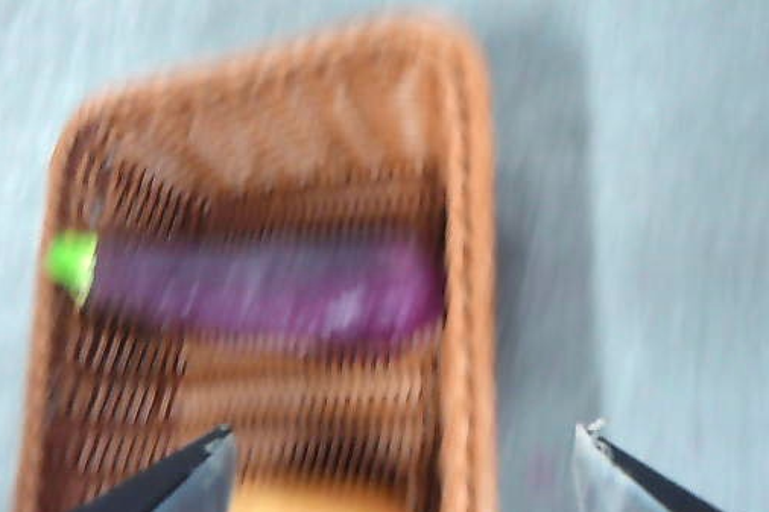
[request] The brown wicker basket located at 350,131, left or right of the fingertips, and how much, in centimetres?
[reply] 2.6 centimetres left
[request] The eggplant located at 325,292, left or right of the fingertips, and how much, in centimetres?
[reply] 2.9 centimetres left
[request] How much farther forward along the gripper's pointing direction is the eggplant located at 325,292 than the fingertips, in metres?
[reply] roughly 0.090 metres
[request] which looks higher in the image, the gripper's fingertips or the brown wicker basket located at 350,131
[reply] the brown wicker basket located at 350,131
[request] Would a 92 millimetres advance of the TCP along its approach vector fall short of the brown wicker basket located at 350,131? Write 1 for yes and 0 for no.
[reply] 1
